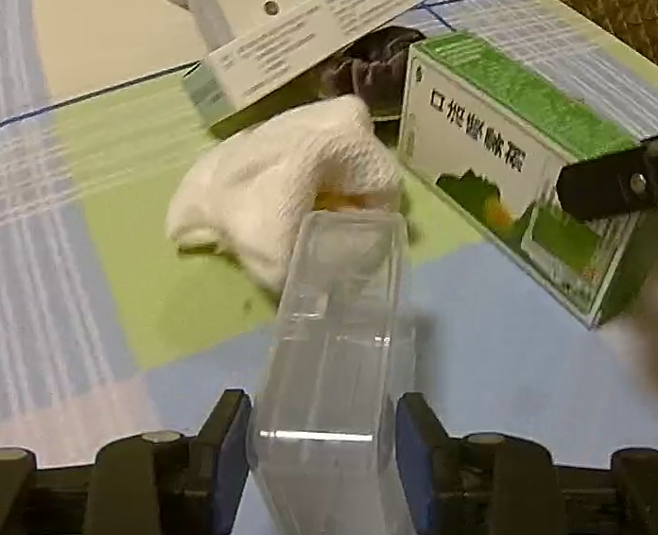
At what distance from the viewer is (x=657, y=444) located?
8.21 inches

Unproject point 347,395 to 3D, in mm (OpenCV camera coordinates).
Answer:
(4, 26, 142)

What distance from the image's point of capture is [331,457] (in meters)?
0.136

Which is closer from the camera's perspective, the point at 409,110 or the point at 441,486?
the point at 441,486

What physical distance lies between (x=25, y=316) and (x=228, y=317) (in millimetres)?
77

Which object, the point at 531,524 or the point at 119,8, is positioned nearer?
the point at 531,524

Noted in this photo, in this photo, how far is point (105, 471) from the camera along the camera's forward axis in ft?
0.299

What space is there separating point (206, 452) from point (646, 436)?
0.162 meters

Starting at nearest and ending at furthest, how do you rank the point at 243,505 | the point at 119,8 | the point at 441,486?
1. the point at 441,486
2. the point at 243,505
3. the point at 119,8

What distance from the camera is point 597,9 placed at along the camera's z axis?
2.764 ft

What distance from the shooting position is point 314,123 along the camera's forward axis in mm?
240

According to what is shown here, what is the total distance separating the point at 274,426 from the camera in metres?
0.135

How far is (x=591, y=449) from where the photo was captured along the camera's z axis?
20.9cm

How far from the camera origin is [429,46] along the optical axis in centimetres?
26.2

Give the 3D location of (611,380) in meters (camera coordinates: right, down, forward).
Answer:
(0.096, 0.039, 0.227)

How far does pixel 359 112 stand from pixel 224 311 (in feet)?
0.279

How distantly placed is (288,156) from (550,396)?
0.119 metres

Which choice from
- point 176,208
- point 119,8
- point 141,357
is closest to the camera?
point 141,357

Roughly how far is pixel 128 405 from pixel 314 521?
92 millimetres

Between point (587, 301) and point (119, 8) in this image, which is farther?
point (119, 8)

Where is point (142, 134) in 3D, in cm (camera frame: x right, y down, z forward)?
(-8.7, -6.2, 31.8)

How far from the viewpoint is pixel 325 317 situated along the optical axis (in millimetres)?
159

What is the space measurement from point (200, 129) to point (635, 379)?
0.216 metres
